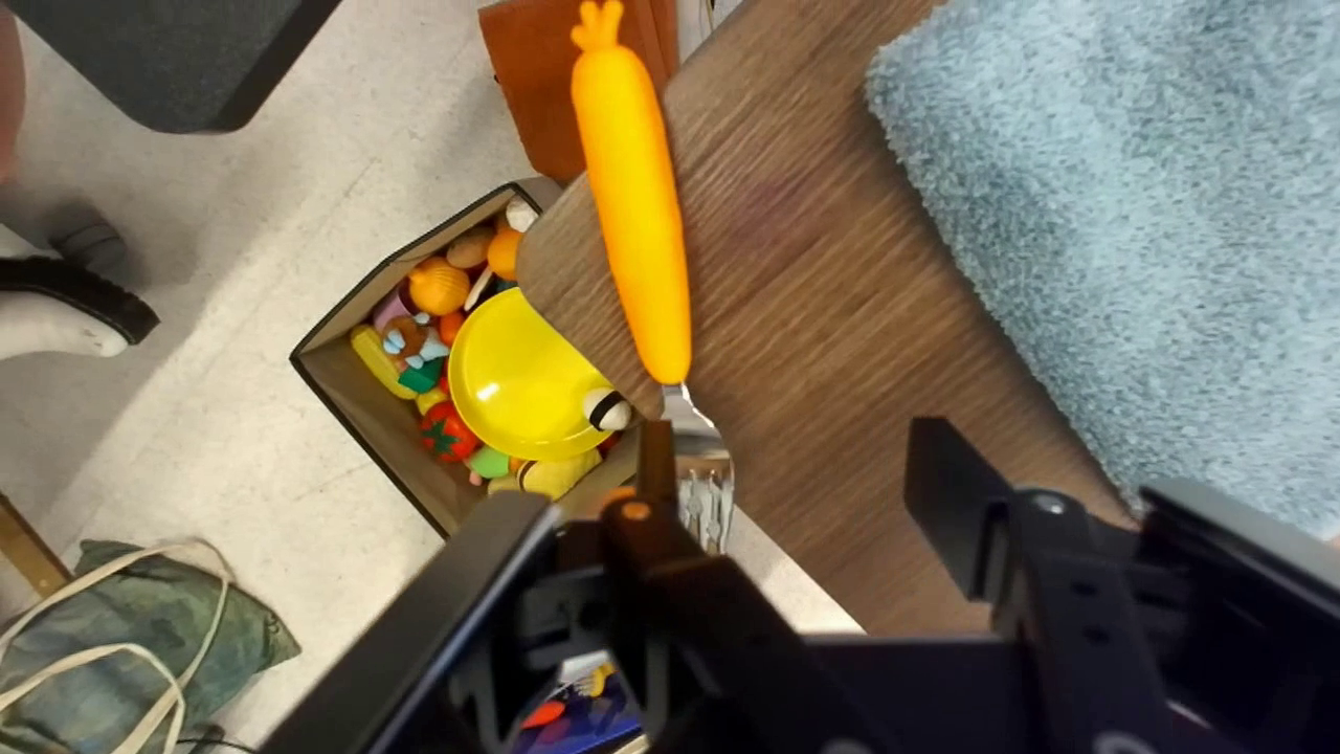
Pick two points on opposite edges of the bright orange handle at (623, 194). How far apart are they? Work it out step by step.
Real size ≈ 2.1 cm
Endpoints: (595, 200), (674, 184)
Size in pixels = √((674 - 595)² + (200 - 184)²) = 81 px
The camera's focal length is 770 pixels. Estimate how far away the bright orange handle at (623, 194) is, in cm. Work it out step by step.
Distance = focal length · real size / size in pixels = 770 · 2.1 / 81 = 20.0 cm
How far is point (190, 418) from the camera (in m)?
1.005
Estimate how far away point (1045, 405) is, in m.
0.221
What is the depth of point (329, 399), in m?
0.704
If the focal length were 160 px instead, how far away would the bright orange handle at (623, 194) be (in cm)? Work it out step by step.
Distance = focal length · real size / size in pixels = 160 · 2.1 / 81 = 4.1 cm
